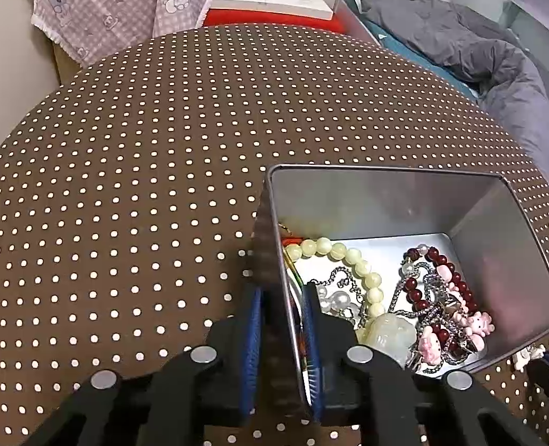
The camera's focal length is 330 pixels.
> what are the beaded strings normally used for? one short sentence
They're normally worn as jewellery, such as bracelets or necklaces.
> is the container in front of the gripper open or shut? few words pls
open at the top
> If you stretched a string from the metal tin box at [512, 245] straight to the round polka-dot table at [121, 213], how long would it be? (in m)
0.224
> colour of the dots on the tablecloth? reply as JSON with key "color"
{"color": "white"}
